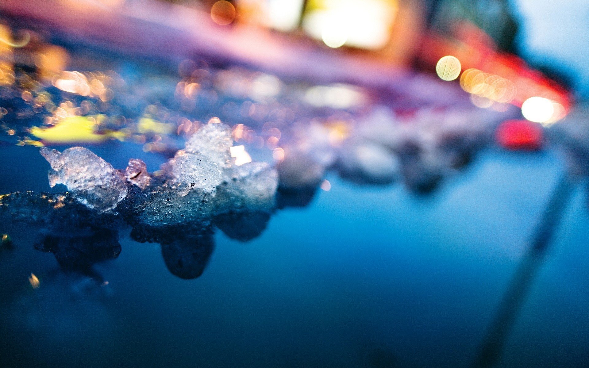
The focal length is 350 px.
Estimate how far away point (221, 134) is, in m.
0.185
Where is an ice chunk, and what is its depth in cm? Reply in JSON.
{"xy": [169, 206], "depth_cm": 16.7}
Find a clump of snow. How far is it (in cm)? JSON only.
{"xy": [86, 177], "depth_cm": 15.8}
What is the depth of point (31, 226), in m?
0.145
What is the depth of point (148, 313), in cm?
12.7
